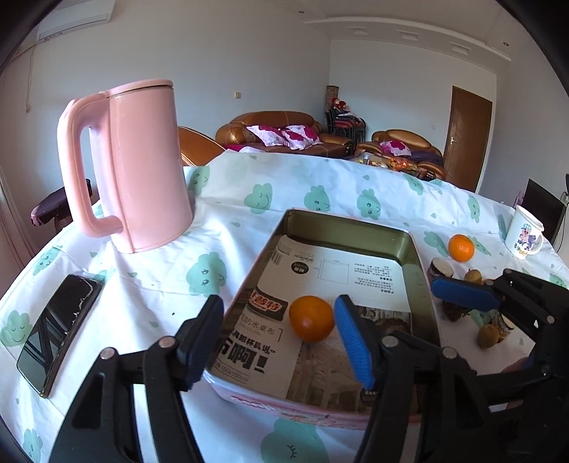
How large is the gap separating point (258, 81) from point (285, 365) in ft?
10.71

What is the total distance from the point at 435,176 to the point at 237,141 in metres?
2.82

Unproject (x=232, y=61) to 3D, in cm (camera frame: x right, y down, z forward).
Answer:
(-57.8, -226.8, 194.9)

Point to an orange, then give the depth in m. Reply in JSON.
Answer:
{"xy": [312, 318], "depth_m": 0.143}

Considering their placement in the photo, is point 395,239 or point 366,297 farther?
point 395,239

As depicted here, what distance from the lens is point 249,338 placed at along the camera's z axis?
0.502 ft

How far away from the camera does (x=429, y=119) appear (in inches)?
109.80

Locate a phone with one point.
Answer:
[59,328]

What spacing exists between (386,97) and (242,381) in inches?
181.79

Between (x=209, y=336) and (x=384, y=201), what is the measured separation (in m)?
0.36

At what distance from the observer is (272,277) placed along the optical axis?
210mm

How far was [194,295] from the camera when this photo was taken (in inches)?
7.49

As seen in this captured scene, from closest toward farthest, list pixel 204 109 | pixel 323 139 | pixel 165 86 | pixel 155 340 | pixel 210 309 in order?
pixel 210 309 < pixel 155 340 < pixel 165 86 < pixel 204 109 < pixel 323 139

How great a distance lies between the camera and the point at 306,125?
9.996 feet

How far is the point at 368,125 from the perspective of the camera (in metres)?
3.56

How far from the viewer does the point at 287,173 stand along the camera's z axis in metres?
0.36

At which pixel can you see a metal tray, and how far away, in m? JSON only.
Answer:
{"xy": [356, 223], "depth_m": 0.233}

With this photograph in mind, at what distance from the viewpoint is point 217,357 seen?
130mm

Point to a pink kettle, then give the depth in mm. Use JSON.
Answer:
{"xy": [135, 167], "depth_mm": 199}

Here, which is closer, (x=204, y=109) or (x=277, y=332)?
(x=277, y=332)

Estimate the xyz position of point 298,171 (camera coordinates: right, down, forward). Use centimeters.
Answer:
(3.6, -12.7, 36.5)

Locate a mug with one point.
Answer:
[525,237]
